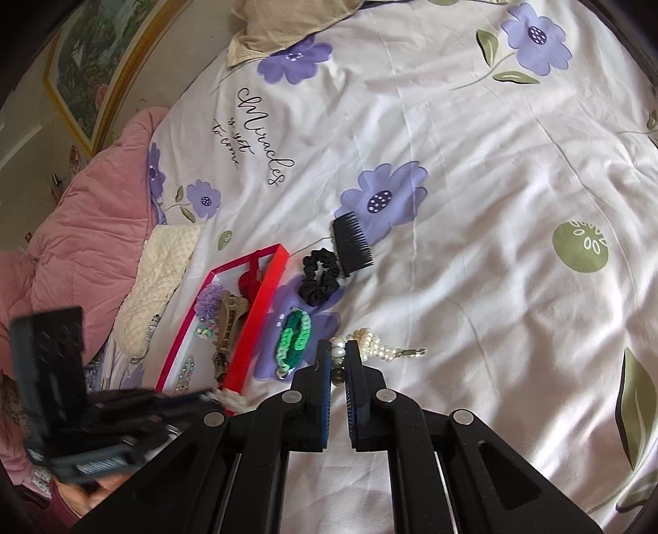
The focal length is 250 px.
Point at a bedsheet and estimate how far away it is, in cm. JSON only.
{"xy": [485, 139], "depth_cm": 29.4}
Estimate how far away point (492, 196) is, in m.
0.251
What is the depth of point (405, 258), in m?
0.286
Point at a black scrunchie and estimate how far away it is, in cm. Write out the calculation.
Position in the image: (313, 291)
Opposite edges: (316, 307), (324, 248)
Span in pixels = √((324 − 316)² + (307 − 248)²) = 60 px
Real span ≈ 7.9 cm
Distance from the camera = focal length × real span / span in pixels = 250 × 7.9 / 60 = 32.9 cm
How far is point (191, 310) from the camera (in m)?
0.444
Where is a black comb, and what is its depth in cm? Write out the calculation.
Position in the image: (353, 249)
Opposite edges: (336, 248), (365, 239)
Span in pixels = √((365 − 336)² + (248 − 239)²) = 30 px
Real span ≈ 4.5 cm
Distance from the camera = focal length × real span / span in pixels = 250 × 4.5 / 30 = 37.5 cm
